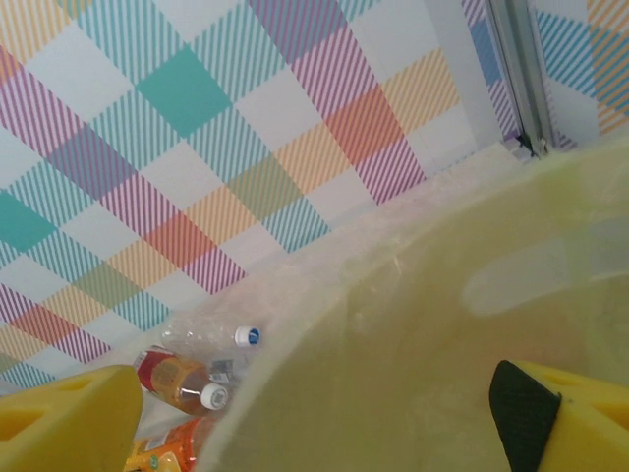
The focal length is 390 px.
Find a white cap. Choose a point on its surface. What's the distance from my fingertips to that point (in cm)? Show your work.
Where the fingertips would meet: pixel (316, 383), depth: about 9.3 cm
White cap: pixel (214, 395), depth: about 49.0 cm
Forward = object depth - fingertip depth = 49.0 - 9.3 = 39.7 cm
Right of the fingertips: about -12.3 cm
Down from the fingertips: about 16.7 cm
Straight-line distance = sqrt(forward^2 + right^2 + down^2) = sqrt(39.7^2 + (-12.3)^2 + 16.7^2) = 44.8 cm
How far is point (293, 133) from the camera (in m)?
0.545
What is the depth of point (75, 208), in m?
0.585
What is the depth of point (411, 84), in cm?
51.9
